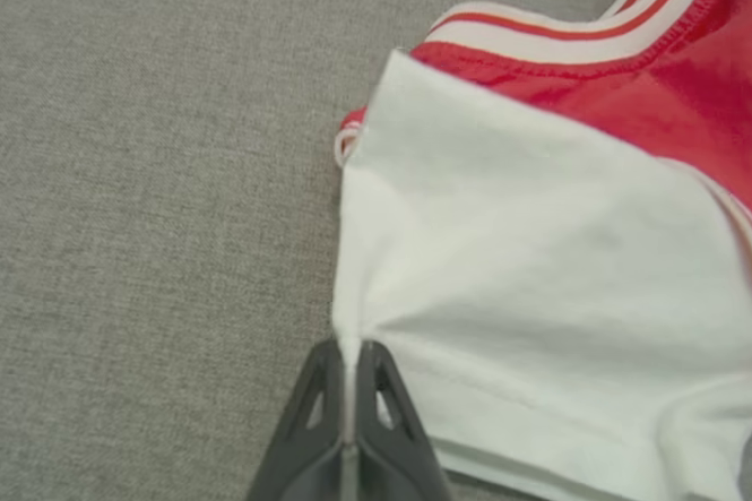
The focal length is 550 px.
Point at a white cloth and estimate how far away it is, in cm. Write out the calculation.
Location: (551, 283)
Edge pixels: (495, 483), (626, 145)
Apparent size = sqrt((626 - 495)^2 + (483 - 145)^2) = 362 px
Actual size ≈ 8.5 cm
Distance = focal length * actual size / apparent size = 550 * 8.5 / 362 = 12.9 cm
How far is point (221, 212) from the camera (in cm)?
15.1
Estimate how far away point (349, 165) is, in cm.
12.9
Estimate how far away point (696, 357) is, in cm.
13.6
